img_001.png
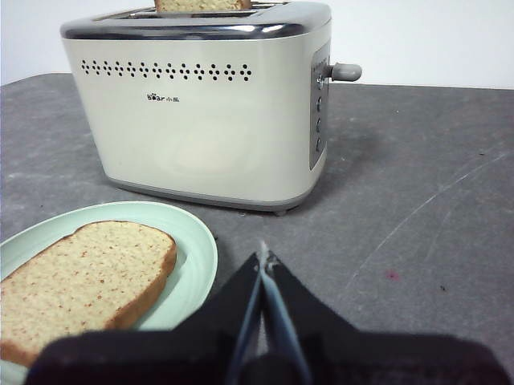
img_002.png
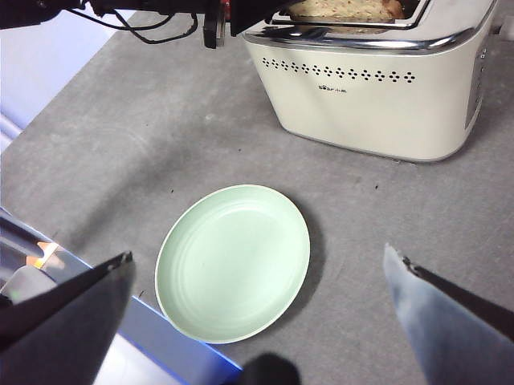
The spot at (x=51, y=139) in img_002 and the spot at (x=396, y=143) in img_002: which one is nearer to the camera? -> The spot at (x=396, y=143) in img_002
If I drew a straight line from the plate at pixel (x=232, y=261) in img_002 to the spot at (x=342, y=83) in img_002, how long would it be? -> 24.4 cm
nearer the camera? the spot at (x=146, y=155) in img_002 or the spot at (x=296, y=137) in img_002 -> The spot at (x=296, y=137) in img_002
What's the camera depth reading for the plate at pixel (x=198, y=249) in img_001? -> 31.6 cm
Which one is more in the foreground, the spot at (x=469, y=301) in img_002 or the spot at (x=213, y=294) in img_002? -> The spot at (x=469, y=301) in img_002
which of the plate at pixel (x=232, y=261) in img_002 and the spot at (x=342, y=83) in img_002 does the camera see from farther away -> The plate at pixel (x=232, y=261) in img_002
